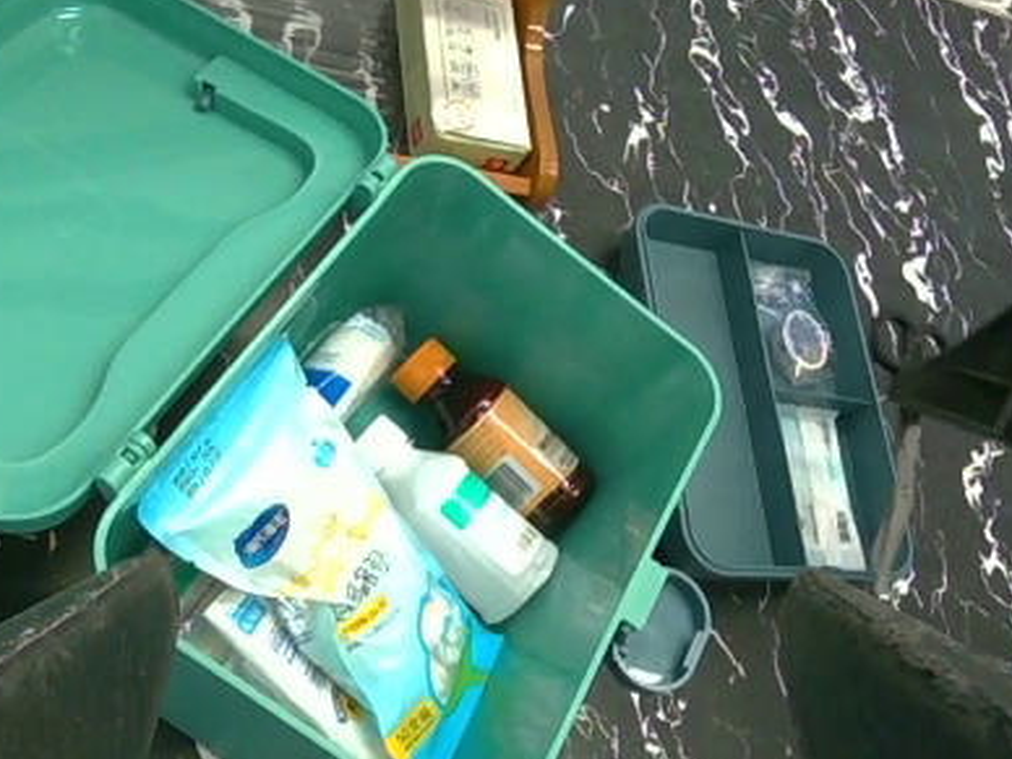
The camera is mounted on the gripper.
Trimming the picture strip by strip from its top, does the brown bottle at 494,431 survive longer than the white bottle at 494,556?
No.

After a quarter turn clockwise of the image, which of the white bottle at 494,556 or the brown bottle at 494,431 lies closer to the right edge?
The brown bottle.

